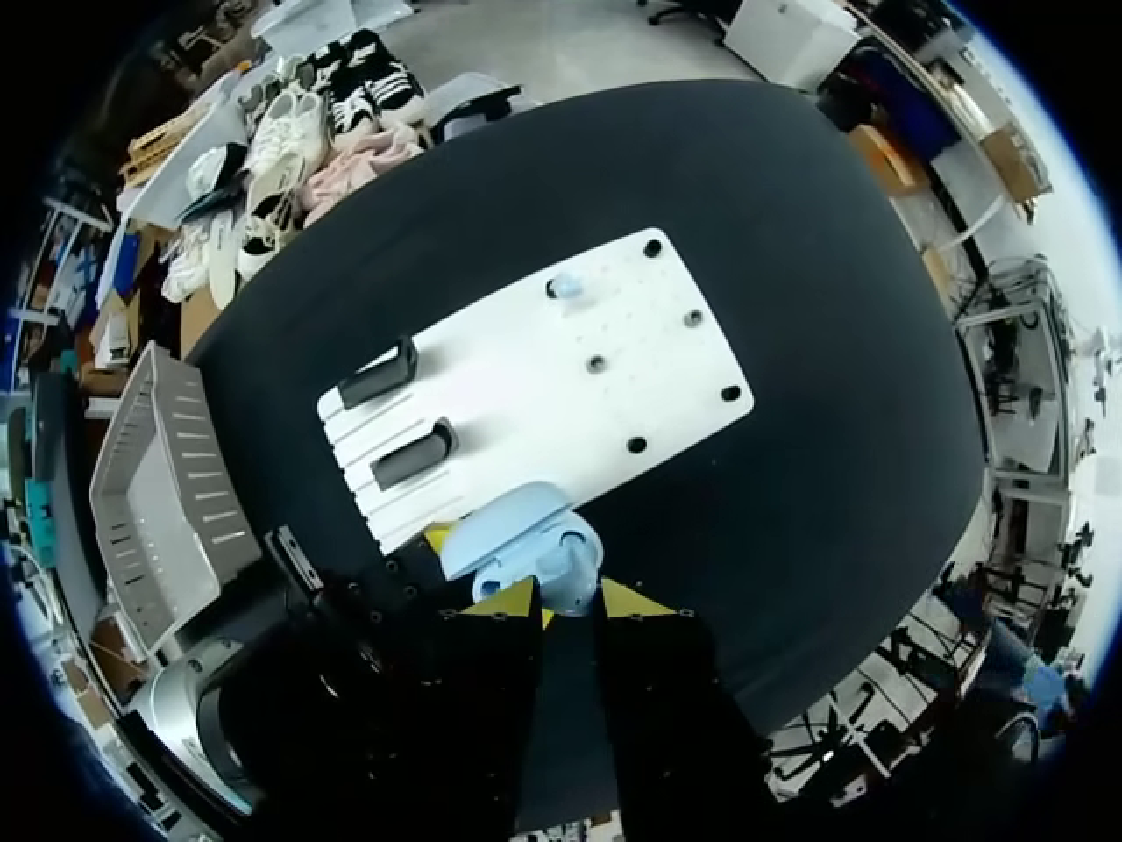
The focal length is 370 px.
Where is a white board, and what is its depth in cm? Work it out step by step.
Position in the image: (504, 367)
Opposite edges: (481, 300), (582, 503)
Apparent size = sqrt((582 - 481)^2 + (503 - 300)^2) = 227 px
Real size ≈ 15.8 cm
Depth = focal length * real size / apparent size = 370 * 15.8 / 227 = 25.8 cm
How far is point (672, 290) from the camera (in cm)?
24.8
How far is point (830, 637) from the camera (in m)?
0.27
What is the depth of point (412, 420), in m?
0.24
